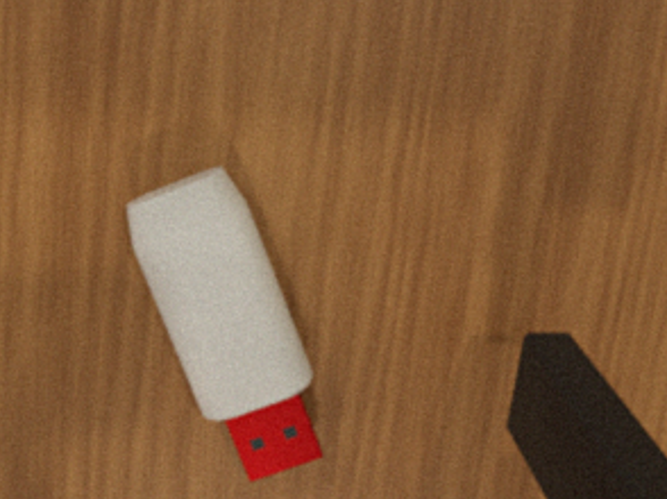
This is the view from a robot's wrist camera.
Distance from point (157, 459) to point (649, 416) (inches)? No need to be exact.
Answer: ~3 inches
the depth at the USB stick at (228, 318) (inches)? No need to be exact.
Answer: ~5 inches
In this picture, how far from the camera is point (96, 493) (inches)? No need to be exact.
Answer: ~5 inches
How much distance separates the camera from point (454, 175) (inches)? No need to be exact.
Answer: ~5 inches
Could you estimate how far point (157, 459) is from the camera (inches)? No need to be exact.
Answer: ~5 inches
Distance between point (96, 493) and point (296, 314) please
[inches] No need to be exact.
Answer: ~2 inches
Has point (649, 416) got more than 4 inches of space between it and the camera? Answer yes or no.
Answer: yes
